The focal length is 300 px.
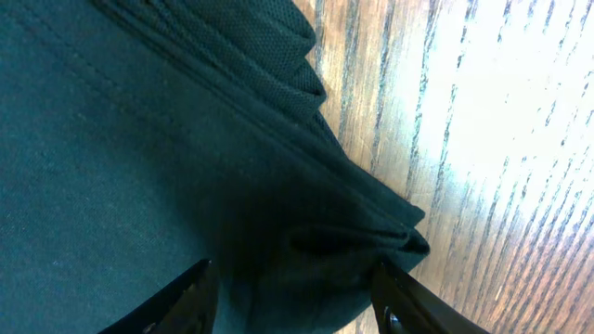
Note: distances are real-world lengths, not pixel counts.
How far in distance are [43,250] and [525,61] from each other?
0.557 feet

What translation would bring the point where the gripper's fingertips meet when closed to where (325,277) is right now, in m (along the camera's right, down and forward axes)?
(0.011, 0.003, 0.007)

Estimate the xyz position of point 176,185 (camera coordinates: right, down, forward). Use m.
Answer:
(-0.037, 0.006, 0.094)

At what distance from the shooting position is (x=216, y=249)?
10.3cm

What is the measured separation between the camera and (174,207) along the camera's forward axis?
9.7 cm

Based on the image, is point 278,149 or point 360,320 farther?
point 360,320

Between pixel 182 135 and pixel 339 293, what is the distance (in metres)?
0.074

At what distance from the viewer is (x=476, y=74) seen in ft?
0.287

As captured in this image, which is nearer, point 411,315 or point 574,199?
point 411,315

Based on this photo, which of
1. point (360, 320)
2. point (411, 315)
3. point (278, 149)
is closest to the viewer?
point (411, 315)

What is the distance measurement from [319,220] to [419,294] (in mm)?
37

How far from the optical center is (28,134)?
3.56 inches

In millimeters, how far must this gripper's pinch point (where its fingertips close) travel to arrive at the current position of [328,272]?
13

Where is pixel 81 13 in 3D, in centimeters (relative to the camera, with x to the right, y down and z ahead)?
(-5.4, -3.9, 7.5)

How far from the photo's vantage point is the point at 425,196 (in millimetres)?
102

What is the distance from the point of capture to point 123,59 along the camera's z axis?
3.16 inches

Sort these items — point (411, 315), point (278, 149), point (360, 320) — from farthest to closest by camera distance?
point (360, 320)
point (278, 149)
point (411, 315)

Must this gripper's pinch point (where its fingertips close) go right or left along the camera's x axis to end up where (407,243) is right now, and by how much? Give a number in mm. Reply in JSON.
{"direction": "right", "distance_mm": 39}

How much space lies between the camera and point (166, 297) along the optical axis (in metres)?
0.067

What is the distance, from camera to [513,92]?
89 millimetres

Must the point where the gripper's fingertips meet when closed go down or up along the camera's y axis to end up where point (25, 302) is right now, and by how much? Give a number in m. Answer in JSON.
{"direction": "down", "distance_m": 0.019}

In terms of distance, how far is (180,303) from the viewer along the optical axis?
0.067 metres

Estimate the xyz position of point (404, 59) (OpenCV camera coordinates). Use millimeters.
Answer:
(32, -31, 87)

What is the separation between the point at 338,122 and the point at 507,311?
0.335 feet

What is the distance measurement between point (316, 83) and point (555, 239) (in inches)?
3.95

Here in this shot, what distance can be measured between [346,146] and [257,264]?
5.1 cm
